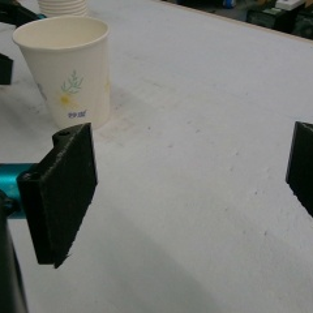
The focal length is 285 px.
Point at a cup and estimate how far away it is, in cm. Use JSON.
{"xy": [65, 69], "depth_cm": 20.8}
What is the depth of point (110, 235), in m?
0.179
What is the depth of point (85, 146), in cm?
10.9
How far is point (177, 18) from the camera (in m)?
0.486
